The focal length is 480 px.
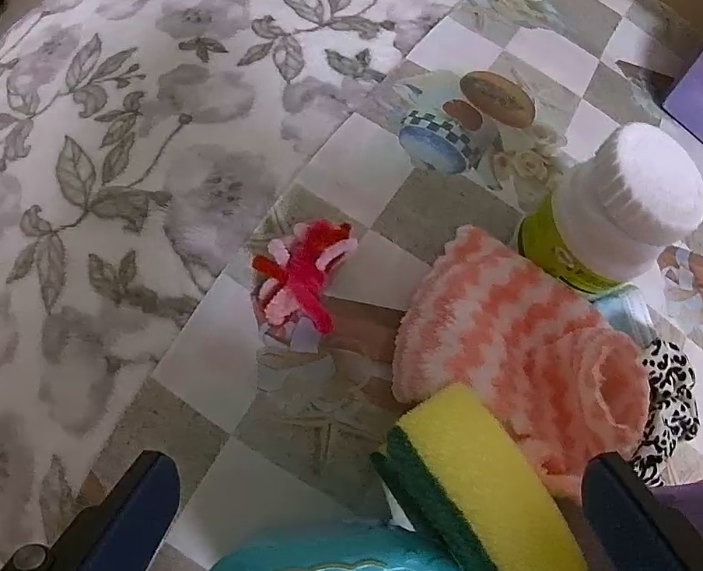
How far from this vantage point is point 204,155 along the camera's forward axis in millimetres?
255

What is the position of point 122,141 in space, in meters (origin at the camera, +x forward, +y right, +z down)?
(0.254, -0.138, -0.087)

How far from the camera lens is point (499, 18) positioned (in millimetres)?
321

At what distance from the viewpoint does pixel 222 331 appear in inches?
8.80

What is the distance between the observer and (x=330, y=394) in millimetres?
218

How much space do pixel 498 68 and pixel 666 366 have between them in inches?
8.89

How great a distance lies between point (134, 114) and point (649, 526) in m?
0.311

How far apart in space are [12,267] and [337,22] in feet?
0.859

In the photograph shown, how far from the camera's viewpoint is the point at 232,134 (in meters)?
0.261

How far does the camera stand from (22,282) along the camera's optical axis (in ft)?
0.725

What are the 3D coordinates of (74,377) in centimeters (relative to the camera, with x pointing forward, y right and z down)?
(20.8, -14.0, 4.4)

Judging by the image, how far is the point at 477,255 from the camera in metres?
0.219

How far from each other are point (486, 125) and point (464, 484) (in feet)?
0.754

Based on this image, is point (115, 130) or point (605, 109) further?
point (605, 109)

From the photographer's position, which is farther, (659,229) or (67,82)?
(67,82)

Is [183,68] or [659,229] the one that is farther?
[183,68]

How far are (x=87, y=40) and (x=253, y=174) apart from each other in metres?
0.192

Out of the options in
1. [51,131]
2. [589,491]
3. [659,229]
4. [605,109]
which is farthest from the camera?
[605,109]

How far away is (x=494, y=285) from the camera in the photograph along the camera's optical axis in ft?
0.671

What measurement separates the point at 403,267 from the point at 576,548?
0.160 m

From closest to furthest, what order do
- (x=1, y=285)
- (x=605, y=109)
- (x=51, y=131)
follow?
(x=1, y=285)
(x=51, y=131)
(x=605, y=109)

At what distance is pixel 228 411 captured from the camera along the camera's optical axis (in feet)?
0.693

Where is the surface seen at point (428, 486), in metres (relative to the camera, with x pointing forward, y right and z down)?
(0.123, 0.021, 0.056)
